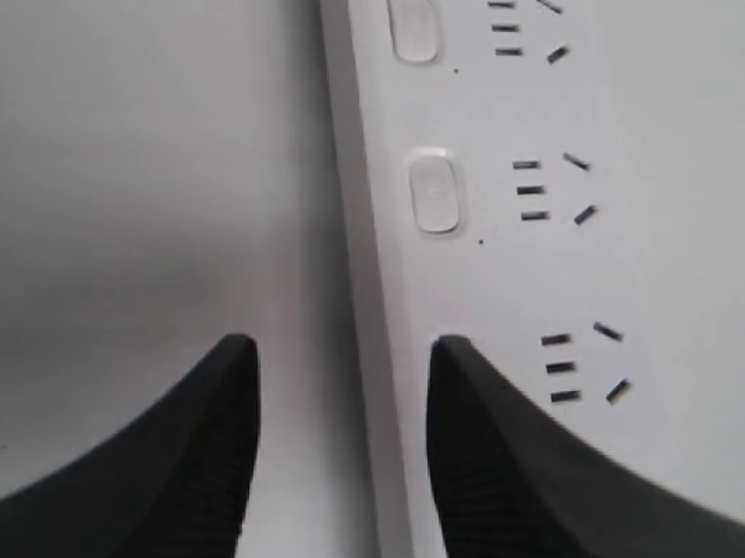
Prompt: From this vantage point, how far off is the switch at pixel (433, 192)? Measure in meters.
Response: approximately 0.16 m

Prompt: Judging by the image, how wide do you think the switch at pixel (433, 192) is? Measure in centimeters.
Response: approximately 1 cm

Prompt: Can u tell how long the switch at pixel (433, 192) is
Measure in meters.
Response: approximately 0.02 m

